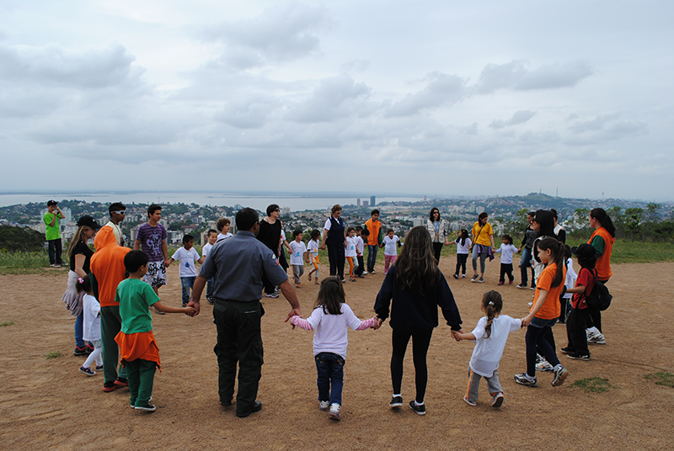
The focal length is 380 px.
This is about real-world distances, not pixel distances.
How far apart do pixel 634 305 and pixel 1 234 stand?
75.1ft

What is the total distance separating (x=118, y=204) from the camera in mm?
5492

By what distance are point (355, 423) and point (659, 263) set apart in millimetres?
16679

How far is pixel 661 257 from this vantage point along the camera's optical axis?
52.4 ft

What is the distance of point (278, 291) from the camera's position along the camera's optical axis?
9.65 meters

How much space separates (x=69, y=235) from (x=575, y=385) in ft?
57.0

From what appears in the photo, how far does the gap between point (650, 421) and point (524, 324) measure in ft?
4.53

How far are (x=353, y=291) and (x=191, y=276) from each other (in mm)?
4058

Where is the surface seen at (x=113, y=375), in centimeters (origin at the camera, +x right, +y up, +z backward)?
(-253, -170, -430)

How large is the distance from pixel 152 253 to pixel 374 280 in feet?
21.2

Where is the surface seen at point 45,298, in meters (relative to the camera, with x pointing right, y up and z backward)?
(-6.74, -1.68, -8.80)

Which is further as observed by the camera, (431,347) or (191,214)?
(191,214)

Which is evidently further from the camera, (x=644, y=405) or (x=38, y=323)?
(x=38, y=323)

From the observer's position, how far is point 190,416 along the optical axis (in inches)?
150

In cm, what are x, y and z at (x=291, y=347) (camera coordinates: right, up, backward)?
(-71, -190, -592)

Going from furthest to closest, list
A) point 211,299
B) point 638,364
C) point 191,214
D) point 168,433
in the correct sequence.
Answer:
point 191,214
point 211,299
point 638,364
point 168,433

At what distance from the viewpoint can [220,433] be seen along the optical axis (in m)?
3.50

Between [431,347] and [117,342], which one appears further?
[431,347]

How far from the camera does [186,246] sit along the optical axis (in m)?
8.08

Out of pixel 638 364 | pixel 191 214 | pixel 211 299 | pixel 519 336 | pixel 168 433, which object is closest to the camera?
pixel 168 433

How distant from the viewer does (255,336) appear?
3762 mm

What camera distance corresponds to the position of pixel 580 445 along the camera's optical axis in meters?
3.35

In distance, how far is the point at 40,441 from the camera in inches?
131
